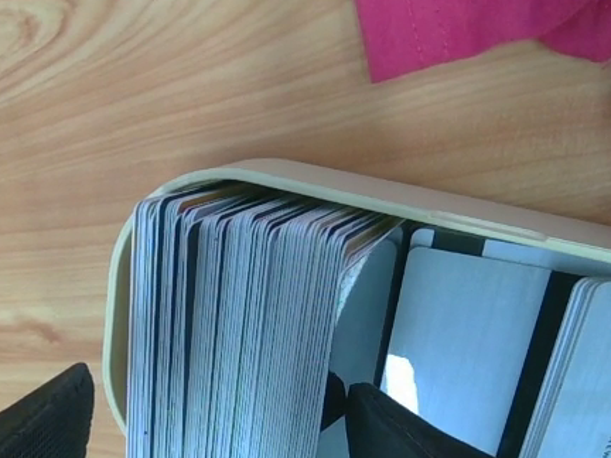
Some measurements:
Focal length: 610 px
Prompt: What's the sideways direction that gets the gripper in line with the cream dish located at (460, 215)?
Response: Right

Prompt: In the photo, does the cream dish located at (460, 215) lie right or left of the upright credit cards located at (234, 349)?
Response: Right

Prompt: On the screen, to get to the cream dish located at (460, 215), which vertical direction does the upright credit cards located at (234, 349) need to take?
Response: Up

